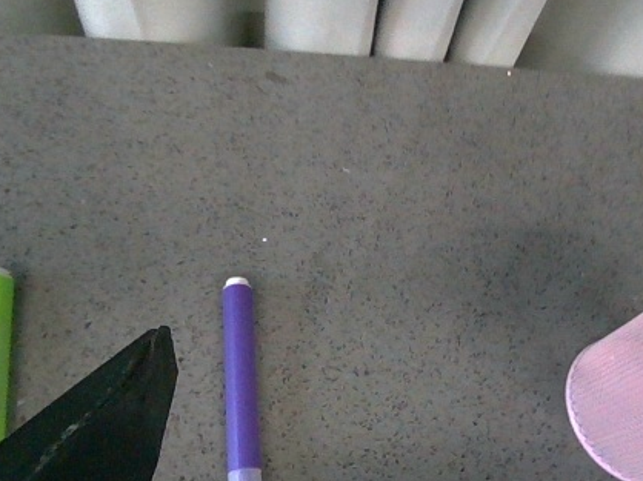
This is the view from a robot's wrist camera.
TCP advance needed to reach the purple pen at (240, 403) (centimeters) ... 13.5
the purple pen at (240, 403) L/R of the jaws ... left
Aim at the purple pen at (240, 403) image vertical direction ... down
